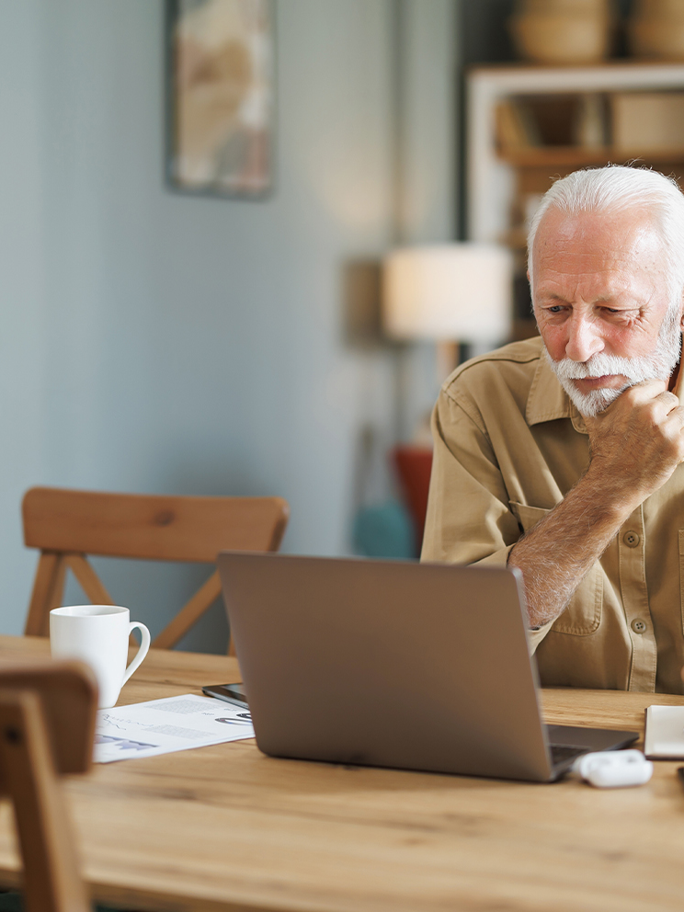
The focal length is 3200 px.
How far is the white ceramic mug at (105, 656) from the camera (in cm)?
349.0
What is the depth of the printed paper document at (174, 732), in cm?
341.5
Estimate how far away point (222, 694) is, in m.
3.58
